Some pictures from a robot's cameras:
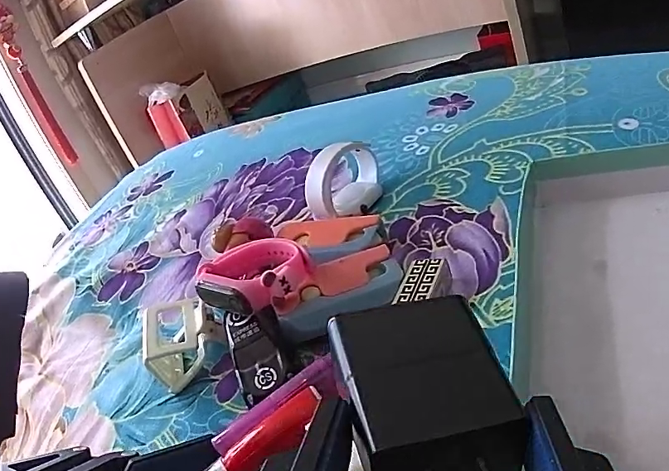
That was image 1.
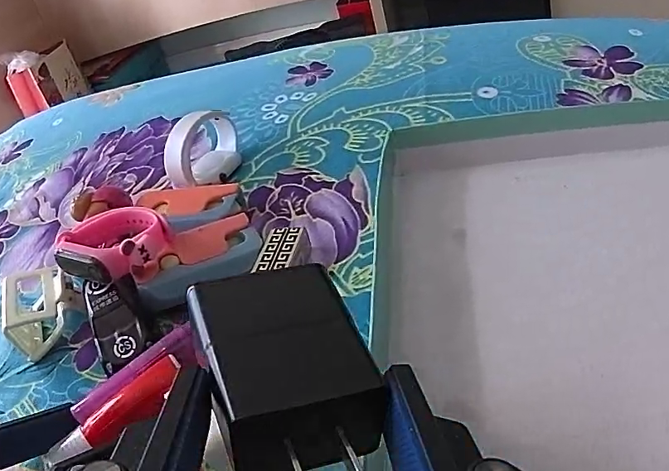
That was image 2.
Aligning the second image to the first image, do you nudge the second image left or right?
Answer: right
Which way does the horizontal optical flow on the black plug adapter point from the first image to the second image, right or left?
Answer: left
